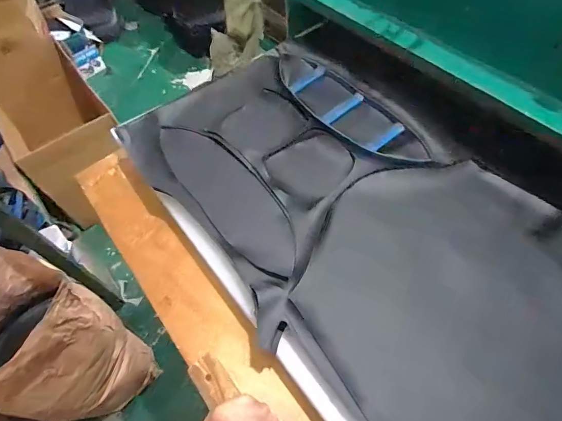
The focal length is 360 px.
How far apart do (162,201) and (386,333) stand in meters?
0.422

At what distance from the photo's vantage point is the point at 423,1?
22.07 inches

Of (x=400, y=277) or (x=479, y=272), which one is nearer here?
(x=479, y=272)

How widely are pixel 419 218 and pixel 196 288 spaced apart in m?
0.362

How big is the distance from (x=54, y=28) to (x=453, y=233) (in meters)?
2.576

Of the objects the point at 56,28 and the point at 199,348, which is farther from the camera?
the point at 56,28

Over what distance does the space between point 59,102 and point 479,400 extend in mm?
2309

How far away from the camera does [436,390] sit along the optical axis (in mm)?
507

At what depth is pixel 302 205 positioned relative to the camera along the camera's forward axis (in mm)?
549

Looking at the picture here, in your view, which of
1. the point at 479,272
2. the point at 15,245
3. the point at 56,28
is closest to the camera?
the point at 479,272

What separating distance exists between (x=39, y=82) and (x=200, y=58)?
1.077 m

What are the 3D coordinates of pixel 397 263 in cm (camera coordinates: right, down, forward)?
(18.1, 8.3, 58.2)

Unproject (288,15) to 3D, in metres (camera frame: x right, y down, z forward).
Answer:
(0.015, -0.422, 0.781)

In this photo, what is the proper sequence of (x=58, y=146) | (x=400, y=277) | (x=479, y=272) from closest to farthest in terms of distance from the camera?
1. (x=479, y=272)
2. (x=400, y=277)
3. (x=58, y=146)

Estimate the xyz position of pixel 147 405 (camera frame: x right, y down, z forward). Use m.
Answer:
(-0.515, 0.749, 1.390)

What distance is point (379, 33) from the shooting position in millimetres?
623

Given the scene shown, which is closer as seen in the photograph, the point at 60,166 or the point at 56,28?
the point at 60,166

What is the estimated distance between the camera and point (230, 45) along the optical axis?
83.85 inches

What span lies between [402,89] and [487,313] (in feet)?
1.251

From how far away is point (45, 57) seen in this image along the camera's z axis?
71.41 inches

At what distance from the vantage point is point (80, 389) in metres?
1.045

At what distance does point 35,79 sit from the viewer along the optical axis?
1.832 m

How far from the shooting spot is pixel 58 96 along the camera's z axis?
197.6 cm
